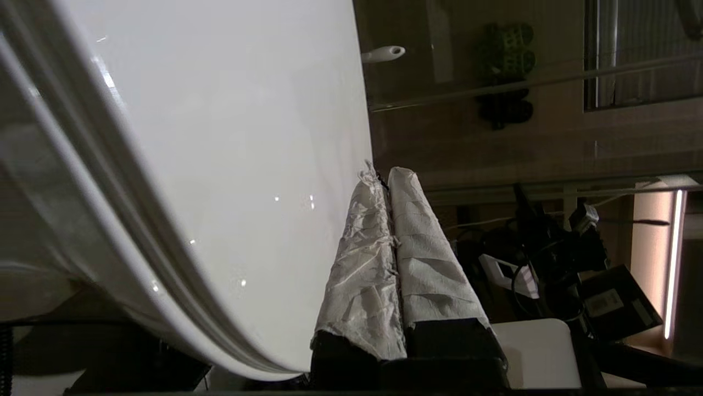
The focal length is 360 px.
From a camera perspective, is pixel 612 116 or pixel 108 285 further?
pixel 612 116

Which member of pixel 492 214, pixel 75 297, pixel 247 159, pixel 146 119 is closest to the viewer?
pixel 146 119

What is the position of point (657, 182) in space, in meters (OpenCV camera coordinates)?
(0.924, -0.062, 1.075)

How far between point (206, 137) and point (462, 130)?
1.679 m

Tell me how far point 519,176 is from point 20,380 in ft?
4.597

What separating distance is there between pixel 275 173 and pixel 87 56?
0.166 metres

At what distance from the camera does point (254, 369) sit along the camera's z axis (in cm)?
31.6

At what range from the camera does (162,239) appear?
223 millimetres

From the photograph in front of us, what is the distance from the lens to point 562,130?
159.2 cm

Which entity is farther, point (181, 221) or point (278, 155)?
point (278, 155)

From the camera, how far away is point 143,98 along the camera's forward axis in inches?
8.05

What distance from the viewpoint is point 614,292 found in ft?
3.294

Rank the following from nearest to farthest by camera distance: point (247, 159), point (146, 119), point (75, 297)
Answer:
point (146, 119) → point (247, 159) → point (75, 297)

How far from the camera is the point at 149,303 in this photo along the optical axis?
238mm

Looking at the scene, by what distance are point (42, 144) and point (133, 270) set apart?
0.086 m

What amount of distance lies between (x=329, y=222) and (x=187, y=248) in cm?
20.4

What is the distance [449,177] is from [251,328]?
123.1 cm

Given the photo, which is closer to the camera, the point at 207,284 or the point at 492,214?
the point at 207,284

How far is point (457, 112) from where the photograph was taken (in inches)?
68.77

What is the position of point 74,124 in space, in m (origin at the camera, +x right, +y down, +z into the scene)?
(-0.144, -0.040, 0.183)

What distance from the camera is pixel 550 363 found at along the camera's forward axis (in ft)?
1.262

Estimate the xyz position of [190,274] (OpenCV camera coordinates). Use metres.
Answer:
(-0.107, 0.048, 0.236)

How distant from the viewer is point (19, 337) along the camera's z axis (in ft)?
1.663
